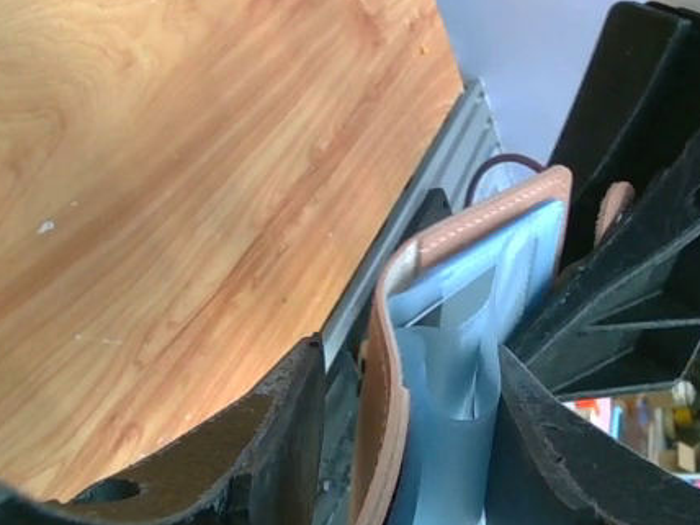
- Is the distance from the camera to the spot at <110, 54> greater than the distance to the spot at <686, 360>? Reply YES or NO.
- YES
- Does the spot at <460, 524> lie beyond 20 centimeters of the camera? Reply YES or NO.
- NO
- Kindly provide the distance between the spot at <390, 46> and the spot at <324, 237>. [centimeters] Round it. Reply in plain English.
- The segment joining the spot at <390, 46> and the spot at <324, 237> has a length of 20 centimeters.
- Give the range difference of the spot at <390, 46> relative to the spot at <655, 221>. [centimeters] Round it. Reply in plain English.
- The difference in camera distance, the spot at <390, 46> minus the spot at <655, 221>, is 36 centimeters.
